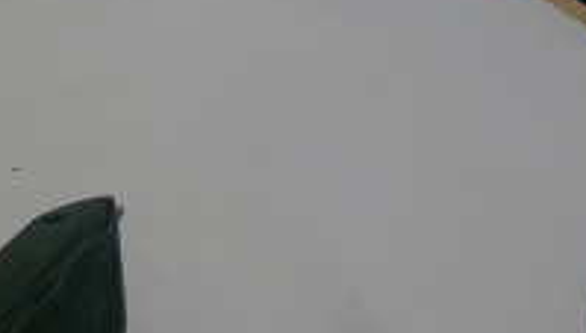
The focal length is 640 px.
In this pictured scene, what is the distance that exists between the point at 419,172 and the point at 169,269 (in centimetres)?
11.5

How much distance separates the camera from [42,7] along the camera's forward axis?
0.275m

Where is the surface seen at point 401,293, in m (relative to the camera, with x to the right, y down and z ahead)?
(0.036, 0.042, 0.208)

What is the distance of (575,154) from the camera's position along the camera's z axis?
0.302m

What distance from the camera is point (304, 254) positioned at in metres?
0.209

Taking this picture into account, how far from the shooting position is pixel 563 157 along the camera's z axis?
0.296 metres

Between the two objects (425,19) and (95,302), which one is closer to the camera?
(95,302)

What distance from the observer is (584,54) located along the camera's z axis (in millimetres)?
393

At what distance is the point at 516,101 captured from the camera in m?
0.324

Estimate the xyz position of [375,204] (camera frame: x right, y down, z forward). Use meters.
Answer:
(0.031, 0.014, 0.236)

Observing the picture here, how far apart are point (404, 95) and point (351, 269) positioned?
11.7 centimetres

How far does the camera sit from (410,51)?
13.18 inches

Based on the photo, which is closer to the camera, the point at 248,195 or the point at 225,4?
the point at 248,195

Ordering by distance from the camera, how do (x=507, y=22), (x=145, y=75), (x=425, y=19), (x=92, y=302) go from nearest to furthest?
1. (x=92, y=302)
2. (x=145, y=75)
3. (x=425, y=19)
4. (x=507, y=22)

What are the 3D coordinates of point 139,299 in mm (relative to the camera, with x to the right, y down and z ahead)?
(-43, 38, 180)

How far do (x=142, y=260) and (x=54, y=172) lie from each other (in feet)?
0.148

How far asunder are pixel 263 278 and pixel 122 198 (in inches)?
2.07

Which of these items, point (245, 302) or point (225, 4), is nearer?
point (245, 302)

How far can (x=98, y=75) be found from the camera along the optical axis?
25.1 centimetres

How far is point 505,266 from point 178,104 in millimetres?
137

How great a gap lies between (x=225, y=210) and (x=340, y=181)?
49 millimetres

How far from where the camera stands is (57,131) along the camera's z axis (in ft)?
0.728

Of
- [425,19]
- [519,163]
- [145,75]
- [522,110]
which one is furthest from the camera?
[425,19]
